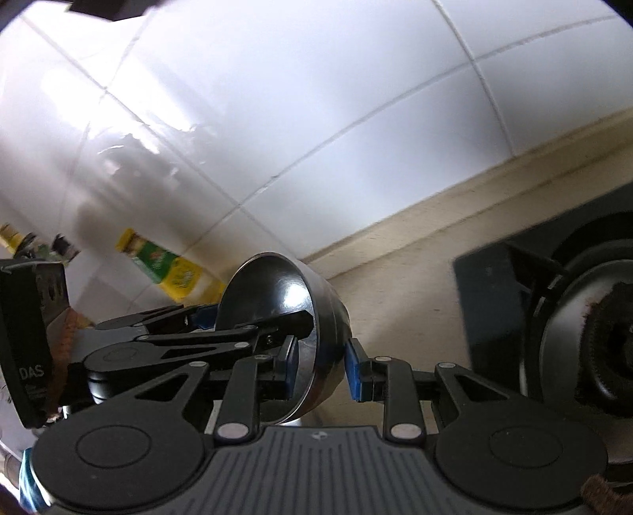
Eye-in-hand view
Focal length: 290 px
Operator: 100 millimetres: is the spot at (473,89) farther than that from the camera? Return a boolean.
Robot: True
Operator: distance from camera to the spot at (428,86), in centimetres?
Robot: Estimated at 23.2 centimetres.
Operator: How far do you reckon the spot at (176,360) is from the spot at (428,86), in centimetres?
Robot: About 30.3 centimetres apart.
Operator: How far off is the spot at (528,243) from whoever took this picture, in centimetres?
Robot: 24.7 centimetres from the camera.
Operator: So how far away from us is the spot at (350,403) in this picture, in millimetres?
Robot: Estimated at 291 millimetres.
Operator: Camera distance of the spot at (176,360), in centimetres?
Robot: 12.4 centimetres.
